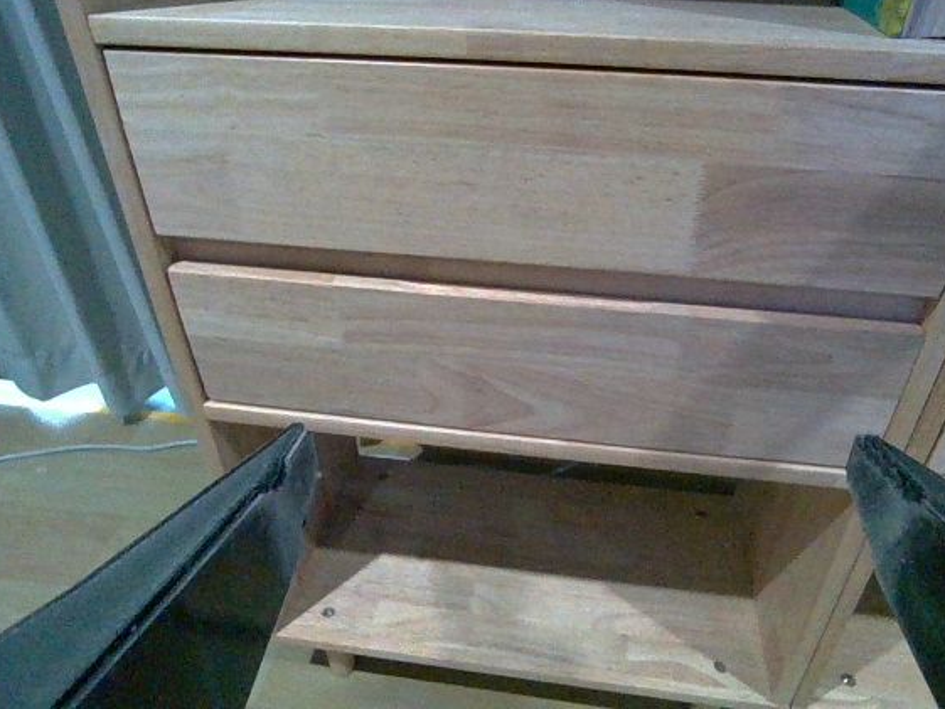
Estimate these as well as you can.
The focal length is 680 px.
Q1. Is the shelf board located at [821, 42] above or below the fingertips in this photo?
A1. above

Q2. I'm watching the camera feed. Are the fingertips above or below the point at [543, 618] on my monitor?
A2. above

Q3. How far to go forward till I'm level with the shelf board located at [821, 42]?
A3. 32.3cm

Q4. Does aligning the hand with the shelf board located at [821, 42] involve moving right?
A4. yes

